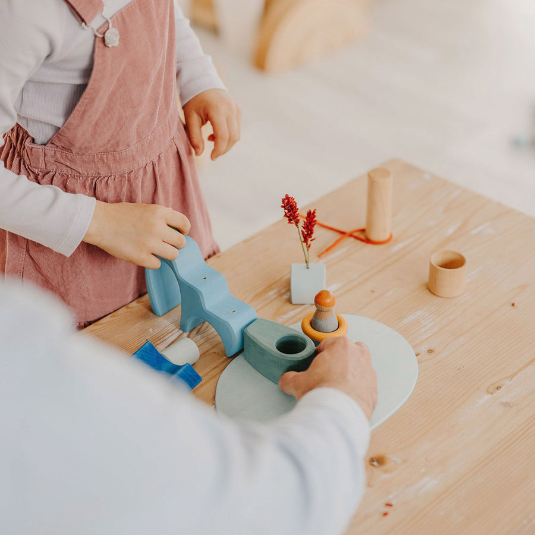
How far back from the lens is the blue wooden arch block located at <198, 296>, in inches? 46.7
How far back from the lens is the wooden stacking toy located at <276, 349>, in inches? 44.4
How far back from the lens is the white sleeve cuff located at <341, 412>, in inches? 37.1
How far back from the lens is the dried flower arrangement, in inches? 47.9
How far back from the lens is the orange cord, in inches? 54.2
